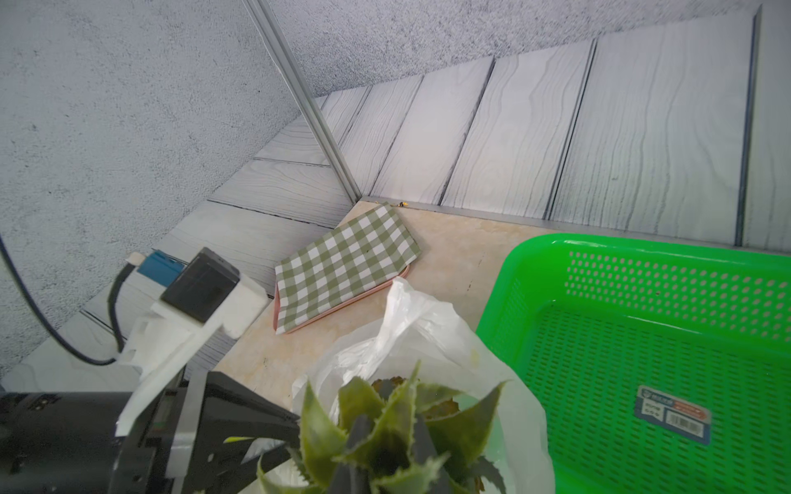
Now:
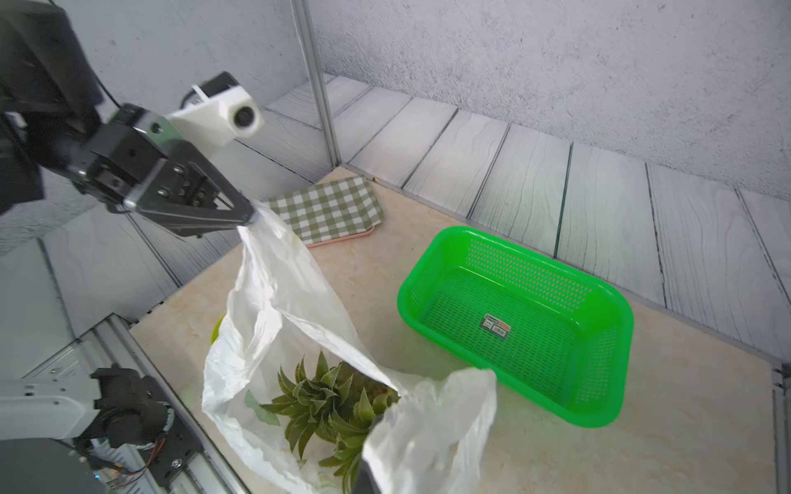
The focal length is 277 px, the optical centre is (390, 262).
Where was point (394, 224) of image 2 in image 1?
[436, 255]
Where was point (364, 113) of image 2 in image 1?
[370, 125]
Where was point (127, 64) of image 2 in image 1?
[62, 149]
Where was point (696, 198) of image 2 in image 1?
out of view
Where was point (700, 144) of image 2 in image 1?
out of view
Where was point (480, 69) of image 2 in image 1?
out of view
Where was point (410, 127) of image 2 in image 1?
[431, 118]
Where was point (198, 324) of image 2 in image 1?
hidden
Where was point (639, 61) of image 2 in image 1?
out of view
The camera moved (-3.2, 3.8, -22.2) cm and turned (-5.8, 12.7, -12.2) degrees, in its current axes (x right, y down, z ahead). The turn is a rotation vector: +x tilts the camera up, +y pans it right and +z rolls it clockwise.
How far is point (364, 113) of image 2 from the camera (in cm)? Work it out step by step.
Same point in image 1: (370, 125)
Lens distortion: small, but non-square pixels can throw off triangulation
Depth ≈ 77.6 cm
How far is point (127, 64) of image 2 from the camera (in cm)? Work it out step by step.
Same point in image 1: (62, 149)
Lens distortion: small, but non-square pixels can throw off triangulation
Depth ≈ 49.0 cm
